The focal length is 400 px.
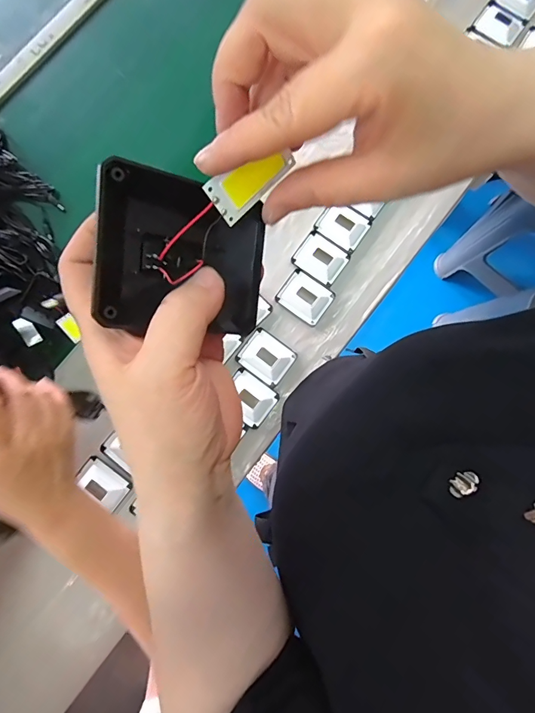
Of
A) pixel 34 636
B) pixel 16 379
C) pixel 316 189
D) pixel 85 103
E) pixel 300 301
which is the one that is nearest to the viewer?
pixel 316 189

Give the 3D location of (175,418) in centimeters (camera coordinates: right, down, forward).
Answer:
(-3.4, 2.3, 15.0)

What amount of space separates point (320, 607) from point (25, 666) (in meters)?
0.761

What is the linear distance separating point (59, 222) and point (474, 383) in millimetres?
712

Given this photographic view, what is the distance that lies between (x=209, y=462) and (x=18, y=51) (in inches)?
37.34

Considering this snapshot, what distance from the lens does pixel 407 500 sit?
20.8cm

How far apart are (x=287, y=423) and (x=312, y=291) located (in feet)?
0.835

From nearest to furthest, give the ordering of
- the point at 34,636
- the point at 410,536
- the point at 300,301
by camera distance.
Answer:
the point at 410,536 → the point at 300,301 → the point at 34,636

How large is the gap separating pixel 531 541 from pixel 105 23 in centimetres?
105.1

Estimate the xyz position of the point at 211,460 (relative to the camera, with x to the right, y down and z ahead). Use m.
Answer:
(-0.024, 0.045, 0.175)

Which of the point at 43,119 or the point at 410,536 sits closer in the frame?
the point at 410,536

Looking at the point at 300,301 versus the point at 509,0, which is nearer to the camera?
the point at 300,301

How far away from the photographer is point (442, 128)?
145 mm

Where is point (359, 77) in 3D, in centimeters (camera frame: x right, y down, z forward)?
(3.0, -9.2, 13.4)

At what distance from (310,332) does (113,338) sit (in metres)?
0.505

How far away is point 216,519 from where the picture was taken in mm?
198

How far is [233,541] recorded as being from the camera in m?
0.219

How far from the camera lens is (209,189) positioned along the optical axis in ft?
0.574

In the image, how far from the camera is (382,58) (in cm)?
13.0

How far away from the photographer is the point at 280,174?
0.189 m

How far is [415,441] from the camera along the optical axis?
22.9cm

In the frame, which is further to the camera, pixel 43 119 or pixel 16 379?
pixel 43 119

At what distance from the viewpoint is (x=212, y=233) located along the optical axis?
0.210m
